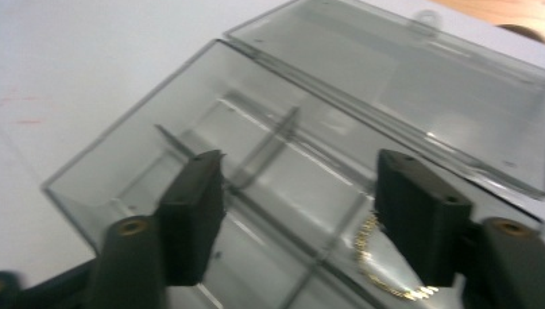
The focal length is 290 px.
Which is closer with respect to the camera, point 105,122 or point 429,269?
point 429,269

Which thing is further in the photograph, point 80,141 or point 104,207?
point 80,141

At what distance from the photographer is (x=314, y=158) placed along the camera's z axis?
7.09 inches

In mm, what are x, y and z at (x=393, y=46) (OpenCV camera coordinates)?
(90, -81, 218)

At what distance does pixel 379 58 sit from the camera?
0.213 m

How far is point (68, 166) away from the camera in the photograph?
19.6 centimetres

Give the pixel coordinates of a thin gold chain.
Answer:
(362, 242)

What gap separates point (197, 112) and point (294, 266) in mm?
120

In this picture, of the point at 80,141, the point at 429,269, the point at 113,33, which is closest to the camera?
the point at 429,269

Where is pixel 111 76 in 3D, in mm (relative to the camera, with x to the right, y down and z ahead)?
(-128, -62, 232)

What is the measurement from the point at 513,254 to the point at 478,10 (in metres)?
0.302

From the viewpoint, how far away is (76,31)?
0.855ft

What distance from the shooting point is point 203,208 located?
75 millimetres

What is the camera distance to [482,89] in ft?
0.635

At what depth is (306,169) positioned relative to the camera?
0.177 m

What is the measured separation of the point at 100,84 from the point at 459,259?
0.253 meters

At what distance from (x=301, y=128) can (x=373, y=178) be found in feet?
0.178

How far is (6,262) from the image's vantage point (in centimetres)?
16.9
